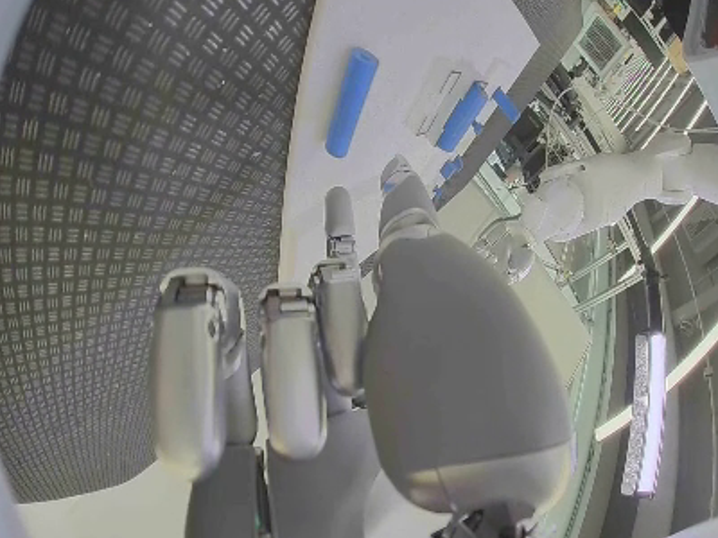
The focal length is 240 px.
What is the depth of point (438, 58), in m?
0.155
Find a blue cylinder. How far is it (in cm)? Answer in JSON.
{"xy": [361, 67], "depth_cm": 9.9}
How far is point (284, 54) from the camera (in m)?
0.086
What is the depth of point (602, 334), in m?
2.060
